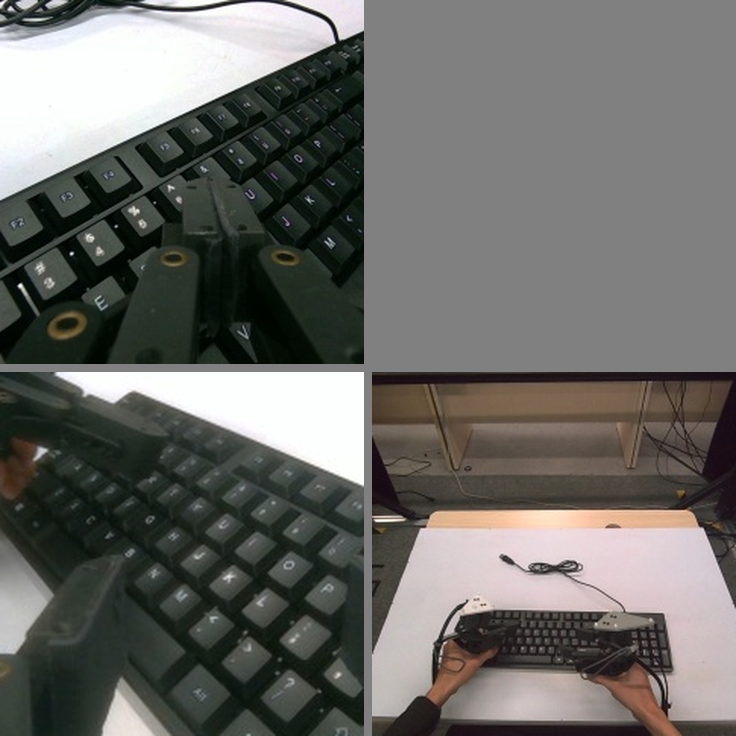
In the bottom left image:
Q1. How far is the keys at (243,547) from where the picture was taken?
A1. 18.5 cm

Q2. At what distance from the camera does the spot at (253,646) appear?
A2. 15.6 cm

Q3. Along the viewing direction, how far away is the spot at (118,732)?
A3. 17.2 cm

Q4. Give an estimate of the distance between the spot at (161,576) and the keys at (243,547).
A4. 3.7 cm

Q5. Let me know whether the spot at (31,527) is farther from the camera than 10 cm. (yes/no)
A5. Yes

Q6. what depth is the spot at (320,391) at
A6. 28.3 cm

